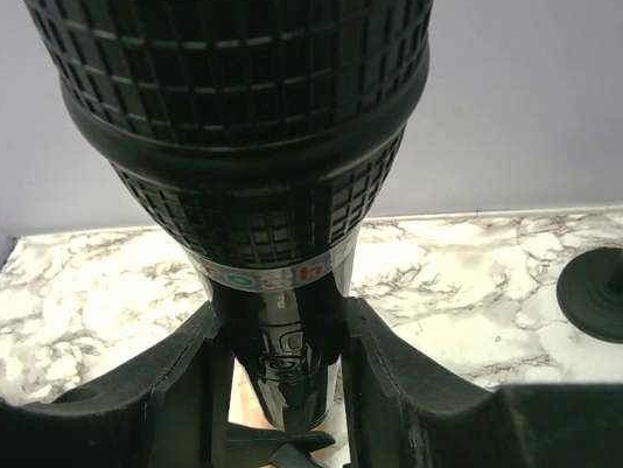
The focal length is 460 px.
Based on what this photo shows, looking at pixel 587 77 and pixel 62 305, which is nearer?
pixel 587 77

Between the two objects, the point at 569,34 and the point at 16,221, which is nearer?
the point at 569,34

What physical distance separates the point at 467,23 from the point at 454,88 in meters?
0.07

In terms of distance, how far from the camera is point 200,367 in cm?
9.3

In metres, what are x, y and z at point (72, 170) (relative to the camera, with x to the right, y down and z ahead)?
(-0.374, -0.098, 0.713)

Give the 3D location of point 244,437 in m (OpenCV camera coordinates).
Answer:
(-0.035, 0.107, 0.237)

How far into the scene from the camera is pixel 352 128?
0.06 m

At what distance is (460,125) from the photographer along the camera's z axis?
1.659ft

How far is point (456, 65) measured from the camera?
445 mm

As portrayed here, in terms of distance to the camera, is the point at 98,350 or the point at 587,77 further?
the point at 98,350

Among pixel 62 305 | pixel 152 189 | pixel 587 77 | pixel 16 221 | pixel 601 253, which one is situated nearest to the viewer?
pixel 152 189

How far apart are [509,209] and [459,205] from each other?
63 millimetres

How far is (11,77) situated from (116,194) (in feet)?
0.76

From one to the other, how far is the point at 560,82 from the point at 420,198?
22.3 centimetres

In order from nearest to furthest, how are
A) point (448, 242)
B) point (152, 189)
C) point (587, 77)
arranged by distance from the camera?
point (152, 189), point (587, 77), point (448, 242)

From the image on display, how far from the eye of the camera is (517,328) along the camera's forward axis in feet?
1.67

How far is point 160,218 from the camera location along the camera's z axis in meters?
0.08

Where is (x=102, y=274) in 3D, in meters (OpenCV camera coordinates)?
(-0.356, 0.070, 0.772)

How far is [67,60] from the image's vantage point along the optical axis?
0.06 metres

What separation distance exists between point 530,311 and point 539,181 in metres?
0.16

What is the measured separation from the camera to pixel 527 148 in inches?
20.33

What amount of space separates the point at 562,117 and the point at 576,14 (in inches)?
4.54

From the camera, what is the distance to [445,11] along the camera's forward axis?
40.2 cm
